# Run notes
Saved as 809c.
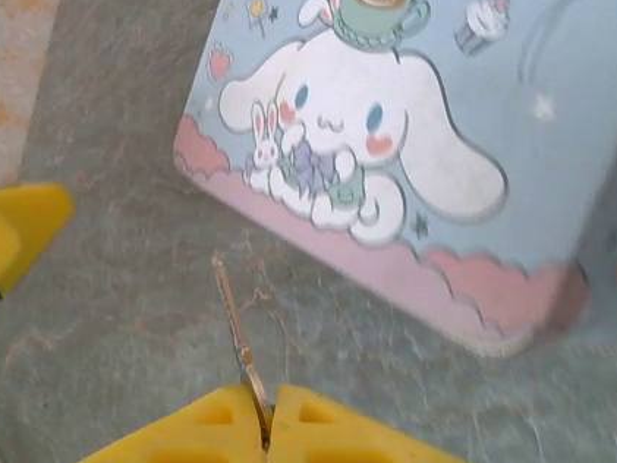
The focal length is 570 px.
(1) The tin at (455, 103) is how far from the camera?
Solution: Close to 15.0 cm.
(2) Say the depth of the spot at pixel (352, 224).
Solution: 16.9 cm.
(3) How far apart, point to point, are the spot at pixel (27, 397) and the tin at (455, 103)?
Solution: 49.5 cm or so.
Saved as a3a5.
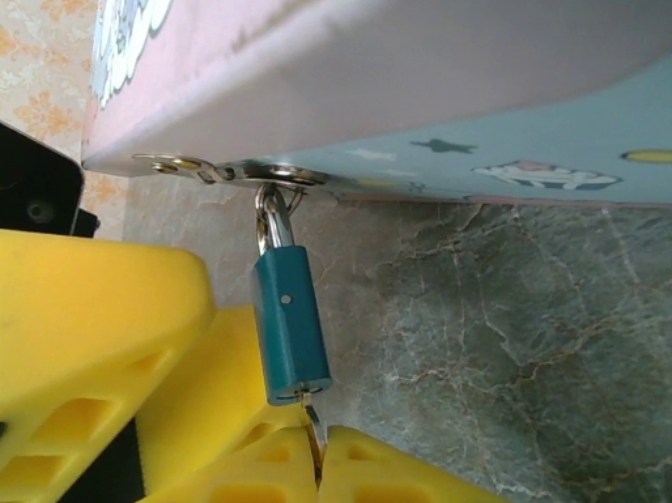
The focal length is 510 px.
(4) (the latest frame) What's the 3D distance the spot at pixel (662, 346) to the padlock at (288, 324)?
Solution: Around 5.8 cm.
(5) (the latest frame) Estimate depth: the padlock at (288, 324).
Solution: The camera is 8.5 cm from the padlock at (288, 324).
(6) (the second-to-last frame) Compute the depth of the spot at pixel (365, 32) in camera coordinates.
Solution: Estimated at 17.5 cm.
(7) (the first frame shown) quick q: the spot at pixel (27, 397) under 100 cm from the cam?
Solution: Yes
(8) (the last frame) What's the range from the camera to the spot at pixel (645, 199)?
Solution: Roughly 7.6 cm.
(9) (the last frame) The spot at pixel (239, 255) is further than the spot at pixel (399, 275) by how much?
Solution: Estimated 10.3 cm.
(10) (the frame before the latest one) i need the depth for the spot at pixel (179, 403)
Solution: The camera is 34.3 cm from the spot at pixel (179, 403).
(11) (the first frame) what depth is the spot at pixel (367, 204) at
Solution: It's 16.7 cm away.
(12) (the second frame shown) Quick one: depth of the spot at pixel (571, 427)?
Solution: It's roughly 8.9 cm from the lens.
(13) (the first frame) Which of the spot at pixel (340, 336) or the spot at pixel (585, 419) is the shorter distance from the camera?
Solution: The spot at pixel (585, 419) is in front.
